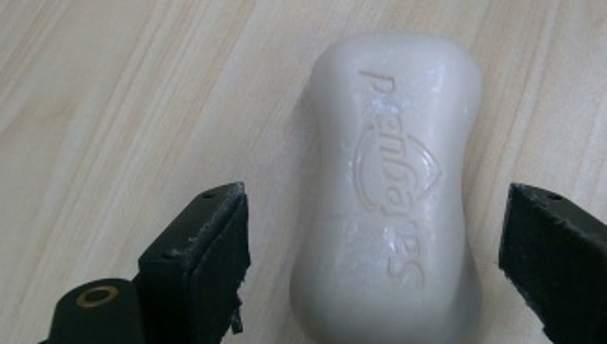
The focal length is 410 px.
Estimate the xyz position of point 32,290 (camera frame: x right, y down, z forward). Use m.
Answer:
(-0.095, 0.042, 0.150)

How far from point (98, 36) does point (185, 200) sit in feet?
0.26

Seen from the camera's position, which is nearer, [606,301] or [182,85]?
[606,301]

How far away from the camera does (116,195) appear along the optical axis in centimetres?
15.2

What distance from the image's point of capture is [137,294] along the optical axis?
0.224ft

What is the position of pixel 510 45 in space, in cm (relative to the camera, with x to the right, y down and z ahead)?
(7.3, -4.4, 13.7)

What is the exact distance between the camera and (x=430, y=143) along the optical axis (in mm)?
104

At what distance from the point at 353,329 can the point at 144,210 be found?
0.290 feet

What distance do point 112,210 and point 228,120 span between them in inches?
2.06

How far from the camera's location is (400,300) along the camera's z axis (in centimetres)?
9.6

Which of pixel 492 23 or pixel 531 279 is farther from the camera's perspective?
pixel 492 23

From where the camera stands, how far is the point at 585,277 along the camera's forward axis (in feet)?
0.22

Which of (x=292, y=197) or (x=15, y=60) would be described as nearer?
(x=292, y=197)

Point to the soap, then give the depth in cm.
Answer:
(391, 200), 10.1 cm

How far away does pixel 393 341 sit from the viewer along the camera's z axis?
97mm

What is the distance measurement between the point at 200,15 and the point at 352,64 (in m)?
0.08

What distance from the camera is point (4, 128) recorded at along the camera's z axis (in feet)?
0.55

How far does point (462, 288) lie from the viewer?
0.320ft
